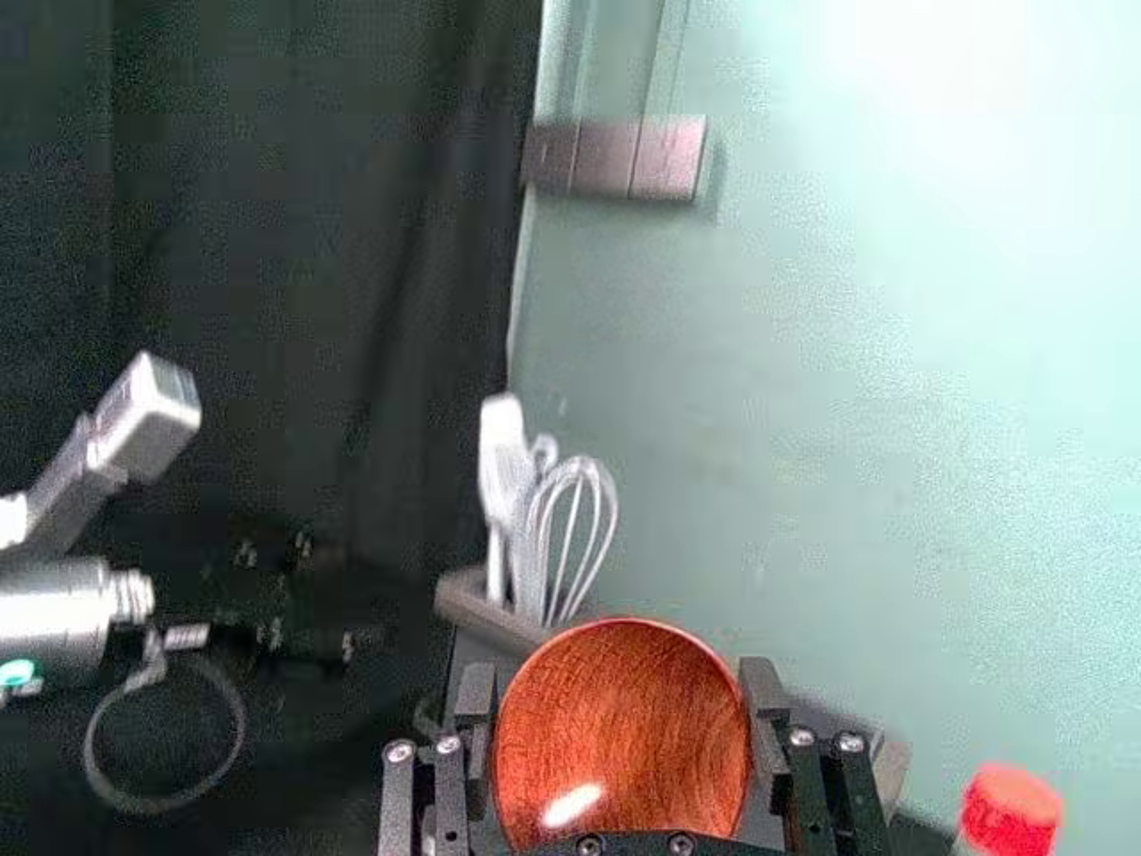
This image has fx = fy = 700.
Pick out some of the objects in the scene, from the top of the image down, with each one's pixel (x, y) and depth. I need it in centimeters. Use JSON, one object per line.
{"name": "white spatula", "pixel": [505, 462], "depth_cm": 36.8}
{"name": "bottle with red cap", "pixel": [1008, 810], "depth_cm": 25.2}

